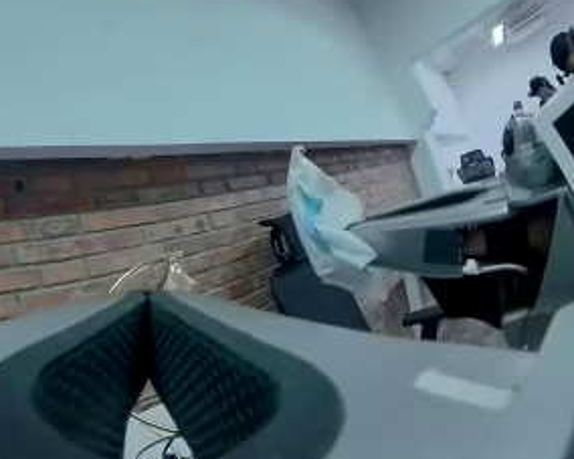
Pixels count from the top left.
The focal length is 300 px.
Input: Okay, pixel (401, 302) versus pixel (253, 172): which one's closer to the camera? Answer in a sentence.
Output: Pretty sure it's pixel (253, 172).
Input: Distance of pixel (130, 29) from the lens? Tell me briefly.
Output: Estimated at 0.634m.
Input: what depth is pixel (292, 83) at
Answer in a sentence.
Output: It's about 1.214m away.
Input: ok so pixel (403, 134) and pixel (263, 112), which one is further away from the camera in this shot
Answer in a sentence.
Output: My answer is pixel (403, 134).
